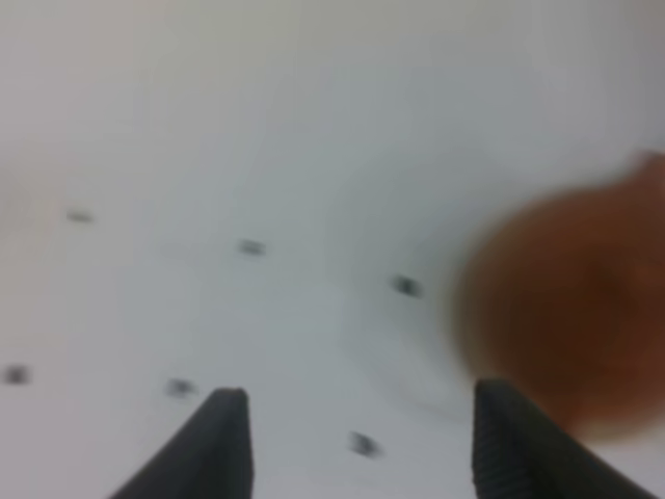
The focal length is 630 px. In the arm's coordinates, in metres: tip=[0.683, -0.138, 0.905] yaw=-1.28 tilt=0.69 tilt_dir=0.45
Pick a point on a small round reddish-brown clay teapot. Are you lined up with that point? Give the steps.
Small round reddish-brown clay teapot: at (562, 306)
Where the gripper would land if it went straight down: (376, 422)
Offset right in the image ≈ 0.081 m
Offset up in the image ≈ 0.048 m
Image right, in the arm's axes = (cos(yaw), sin(yaw)) = (cos(-1.28), sin(-1.28)) = (0.287, -0.958)
Image up, in the arm's axes = (-sin(yaw), cos(yaw)) = (0.958, 0.287)
Move = offset right * image right + offset up * image up = 0.081 * (0.287, -0.958) + 0.048 * (0.958, 0.287) = (0.069, -0.064) m
Goal = tip + move = (0.683, -0.138) + (0.069, -0.064) = (0.752, -0.202) m
Length of the move = sqrt(0.069^2 + (-0.064)^2) = 0.094 m
Lined up (within 0.02 m)? 0.094 >= 0.02, so no
